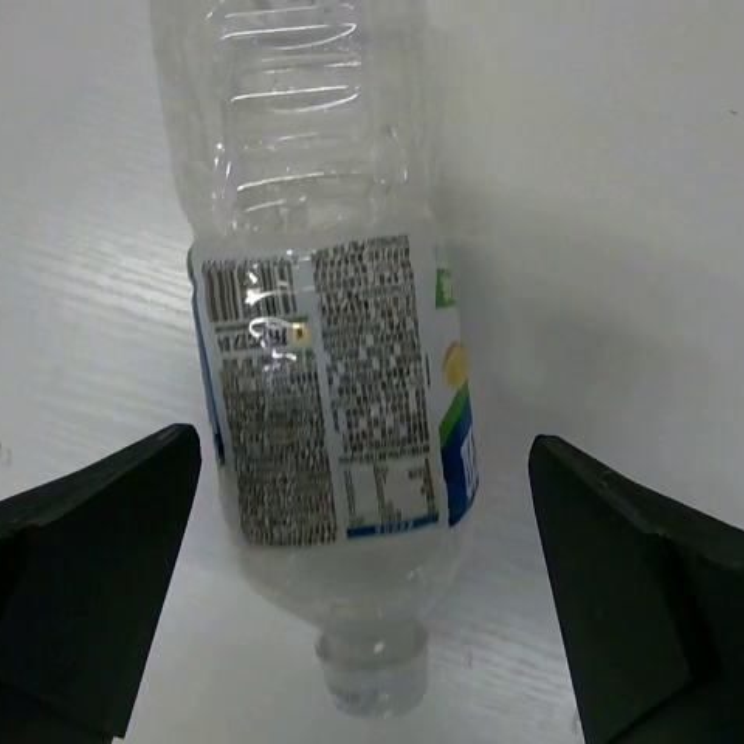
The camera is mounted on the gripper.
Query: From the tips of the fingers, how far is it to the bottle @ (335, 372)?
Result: The gap is 1.0in.
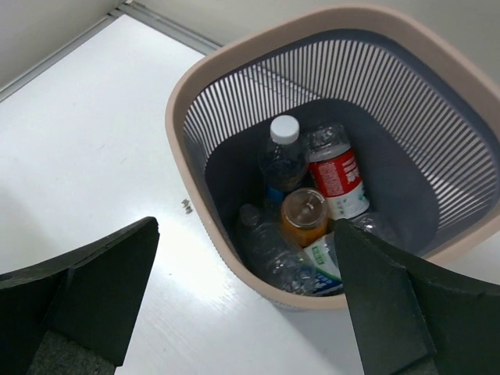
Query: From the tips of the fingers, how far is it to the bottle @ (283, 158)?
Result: The gap is 9.2in.
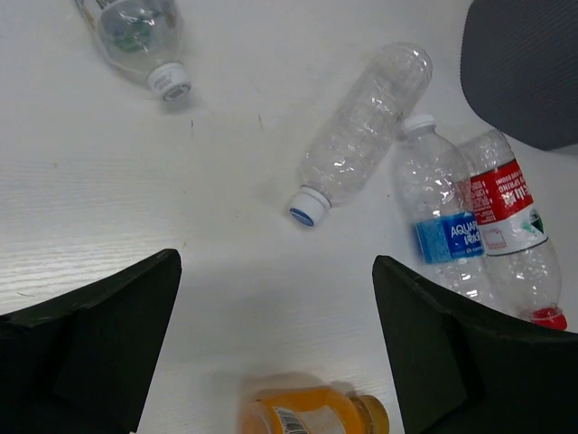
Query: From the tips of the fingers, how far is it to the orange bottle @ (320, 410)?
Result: The gap is 7.0in.
